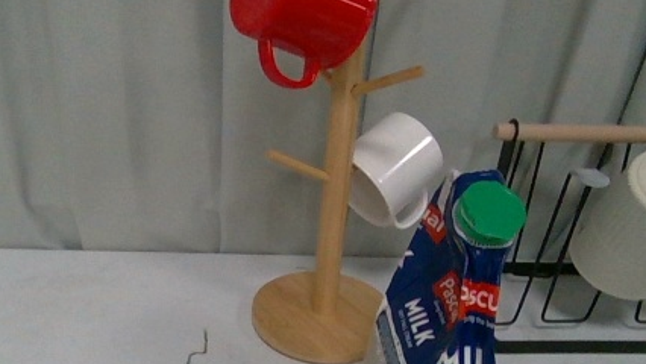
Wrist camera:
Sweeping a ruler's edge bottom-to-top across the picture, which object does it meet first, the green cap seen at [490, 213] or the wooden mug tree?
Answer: the wooden mug tree
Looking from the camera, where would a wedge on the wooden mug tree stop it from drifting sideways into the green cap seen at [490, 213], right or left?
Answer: right
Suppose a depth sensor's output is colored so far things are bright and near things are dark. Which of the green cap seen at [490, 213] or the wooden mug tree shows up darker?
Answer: the green cap
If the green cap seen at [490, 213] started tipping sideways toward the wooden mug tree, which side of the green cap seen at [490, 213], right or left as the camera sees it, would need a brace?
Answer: left
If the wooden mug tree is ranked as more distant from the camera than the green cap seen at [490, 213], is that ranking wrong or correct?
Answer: correct
